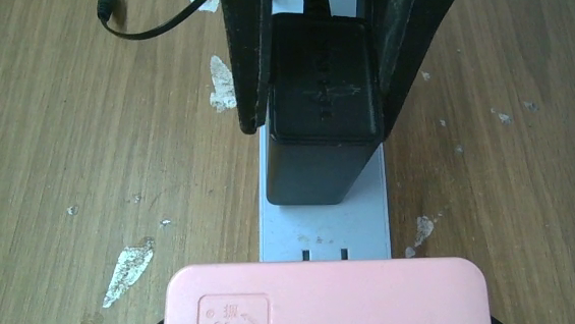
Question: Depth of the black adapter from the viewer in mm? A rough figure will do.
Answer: Around 87 mm

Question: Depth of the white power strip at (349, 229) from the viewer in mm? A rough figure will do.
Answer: Around 128 mm

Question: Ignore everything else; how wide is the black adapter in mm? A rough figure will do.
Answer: Around 24 mm

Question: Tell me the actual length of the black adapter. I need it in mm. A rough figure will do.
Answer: Around 56 mm

